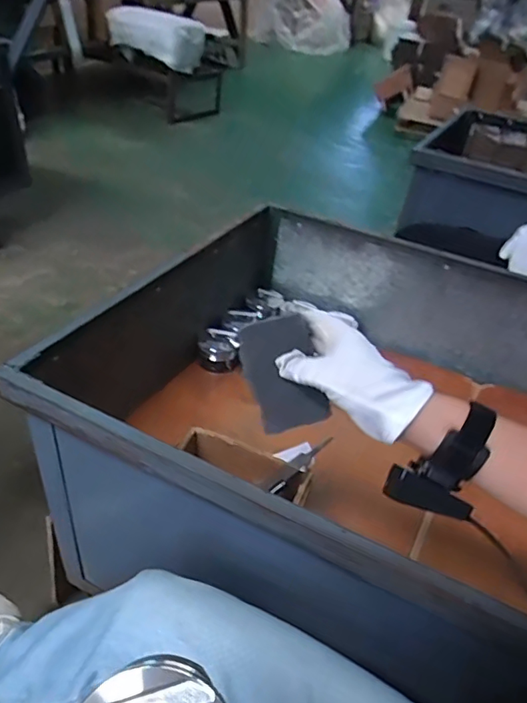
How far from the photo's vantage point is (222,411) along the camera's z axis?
2.859 ft

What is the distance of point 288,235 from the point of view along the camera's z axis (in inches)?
44.96

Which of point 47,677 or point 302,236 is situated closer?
point 47,677

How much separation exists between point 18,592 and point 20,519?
184mm

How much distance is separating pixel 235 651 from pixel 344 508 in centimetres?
37.9

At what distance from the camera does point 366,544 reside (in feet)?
1.564

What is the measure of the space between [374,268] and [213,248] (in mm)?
328

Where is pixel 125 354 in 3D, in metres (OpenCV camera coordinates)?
(-0.219, 0.011, 0.818)

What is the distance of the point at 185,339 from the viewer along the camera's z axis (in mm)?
995

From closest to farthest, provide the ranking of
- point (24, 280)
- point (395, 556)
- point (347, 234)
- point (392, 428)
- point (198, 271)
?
1. point (392, 428)
2. point (395, 556)
3. point (198, 271)
4. point (347, 234)
5. point (24, 280)

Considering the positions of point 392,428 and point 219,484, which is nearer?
point 392,428

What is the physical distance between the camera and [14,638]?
68.5 centimetres

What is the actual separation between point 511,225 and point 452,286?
0.690 m

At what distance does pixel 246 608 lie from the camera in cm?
48.4

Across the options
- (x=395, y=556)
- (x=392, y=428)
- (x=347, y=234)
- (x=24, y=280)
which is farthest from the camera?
(x=24, y=280)

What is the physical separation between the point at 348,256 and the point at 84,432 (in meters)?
0.705

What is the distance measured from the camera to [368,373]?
437 mm

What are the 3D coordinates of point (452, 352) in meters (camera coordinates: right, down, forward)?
(0.387, 0.017, 1.121)

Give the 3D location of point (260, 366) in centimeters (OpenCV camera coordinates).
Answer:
(-0.4, 1.8, 47.6)

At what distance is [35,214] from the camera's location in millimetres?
2191

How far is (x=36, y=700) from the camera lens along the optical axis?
54.1 centimetres

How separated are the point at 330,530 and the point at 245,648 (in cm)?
13.7

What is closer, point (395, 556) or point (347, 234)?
point (395, 556)
